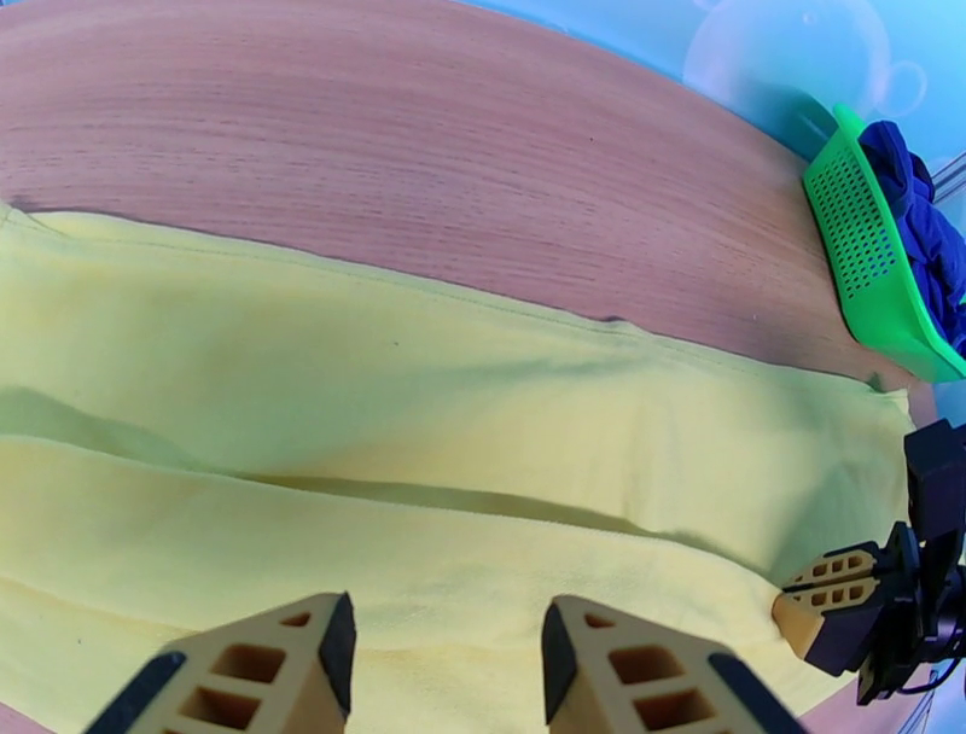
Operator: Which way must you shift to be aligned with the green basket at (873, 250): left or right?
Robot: I'm going with right.
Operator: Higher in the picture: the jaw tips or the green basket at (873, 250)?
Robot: In the picture, the green basket at (873, 250) appears higher than the jaw tips.
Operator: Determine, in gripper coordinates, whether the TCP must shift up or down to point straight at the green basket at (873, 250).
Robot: The gripper should go up.
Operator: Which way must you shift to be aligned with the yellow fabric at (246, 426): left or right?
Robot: I'm going with left.
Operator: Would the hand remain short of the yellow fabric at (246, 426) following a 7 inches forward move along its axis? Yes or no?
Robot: no
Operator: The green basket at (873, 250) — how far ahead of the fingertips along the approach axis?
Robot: Something like 246 millimetres.
